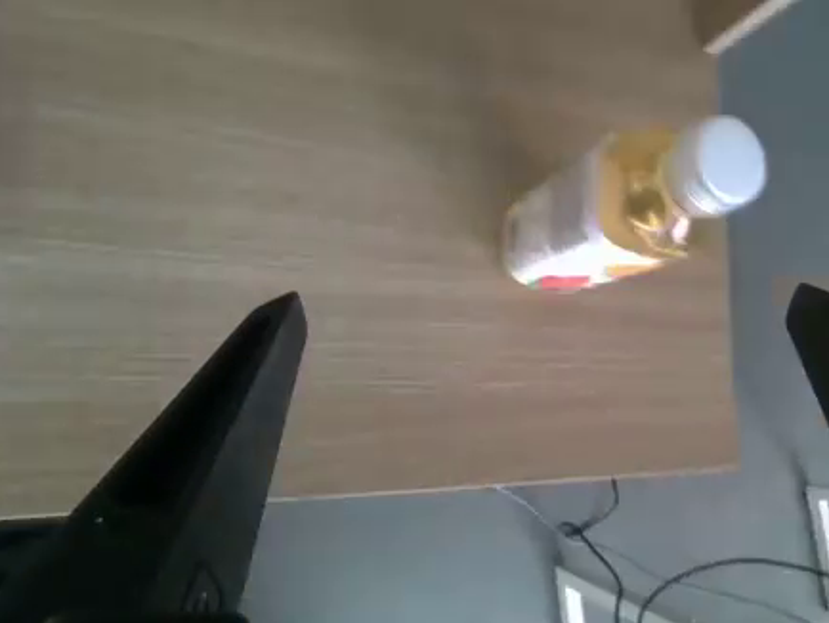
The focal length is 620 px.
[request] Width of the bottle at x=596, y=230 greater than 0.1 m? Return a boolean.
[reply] False
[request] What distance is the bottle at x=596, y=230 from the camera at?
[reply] 311 mm.
